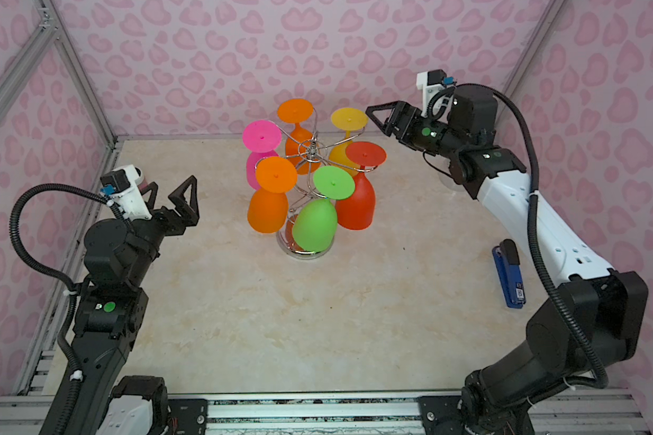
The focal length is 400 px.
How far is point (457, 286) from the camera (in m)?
0.929
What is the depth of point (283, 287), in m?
0.919
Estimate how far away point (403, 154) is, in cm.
118.8
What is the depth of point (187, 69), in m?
1.084
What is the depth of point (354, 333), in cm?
85.7
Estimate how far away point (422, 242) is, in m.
1.001
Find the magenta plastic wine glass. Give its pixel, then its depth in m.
(261, 138), 0.767 m
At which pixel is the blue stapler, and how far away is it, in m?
(505, 254), 0.926 m
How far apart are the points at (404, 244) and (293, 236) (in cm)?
35.6
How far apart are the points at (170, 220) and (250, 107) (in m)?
0.620
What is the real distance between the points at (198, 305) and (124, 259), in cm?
39.6
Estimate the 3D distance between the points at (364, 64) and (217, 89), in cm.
41.7
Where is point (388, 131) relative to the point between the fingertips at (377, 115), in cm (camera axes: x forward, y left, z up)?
-8.6, 0.0, -4.1
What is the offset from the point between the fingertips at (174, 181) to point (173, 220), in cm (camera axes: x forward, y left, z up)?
-8.1, -2.0, -6.2
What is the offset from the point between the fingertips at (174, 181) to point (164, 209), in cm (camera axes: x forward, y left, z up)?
-9.8, -1.1, -4.2
